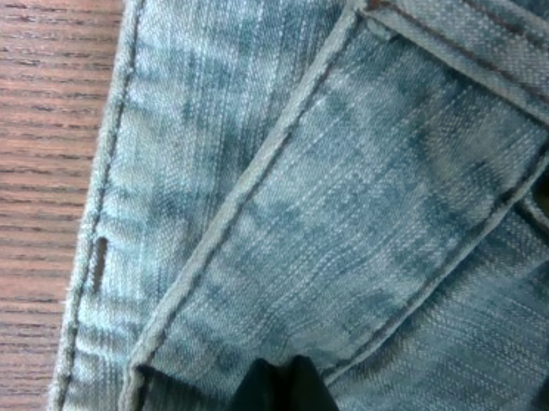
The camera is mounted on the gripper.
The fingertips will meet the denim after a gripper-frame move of one centimetre right, six centimetres up and zero centimetres forward.
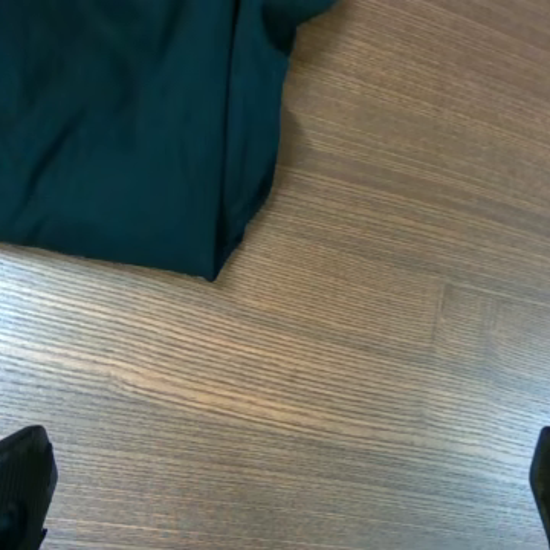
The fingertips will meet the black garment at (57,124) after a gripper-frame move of ten centimetres left, four centimetres up and fifteen centimetres forward.
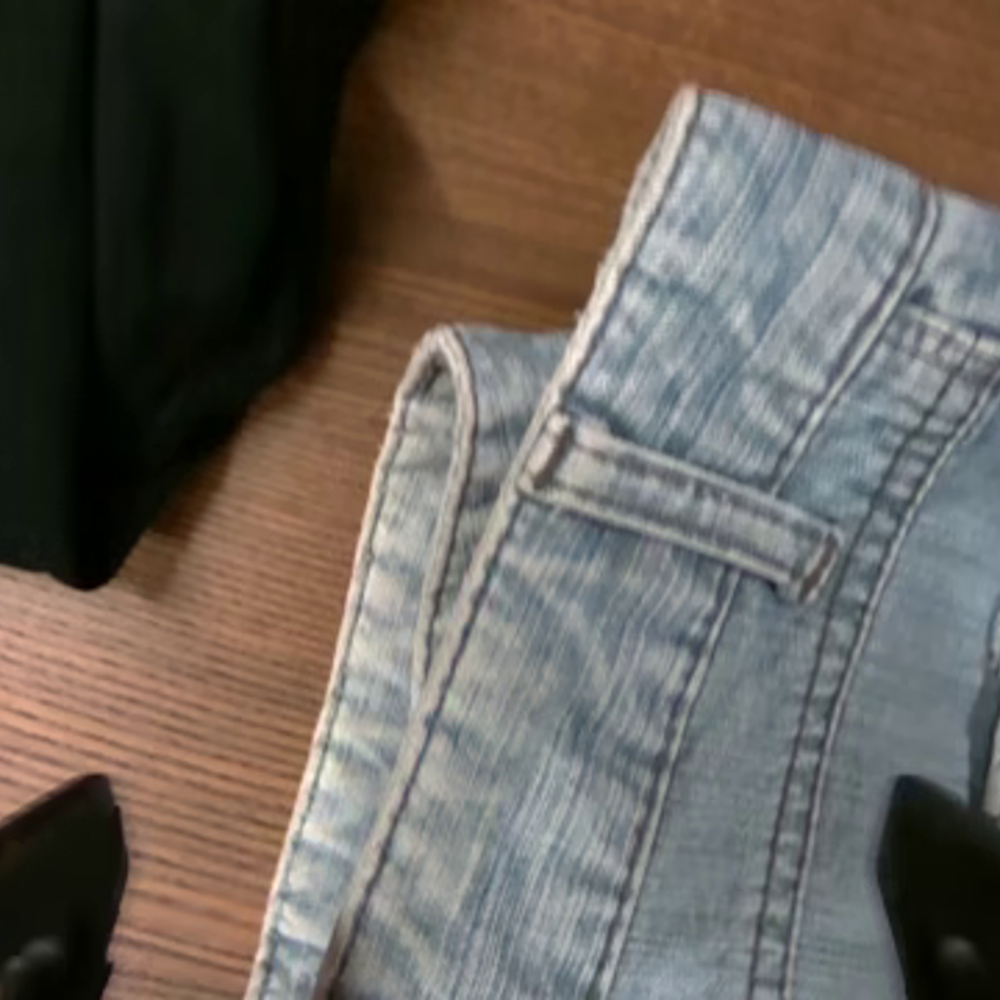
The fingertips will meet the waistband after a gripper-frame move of four centimetres right, five centimetres up and six centimetres forward.
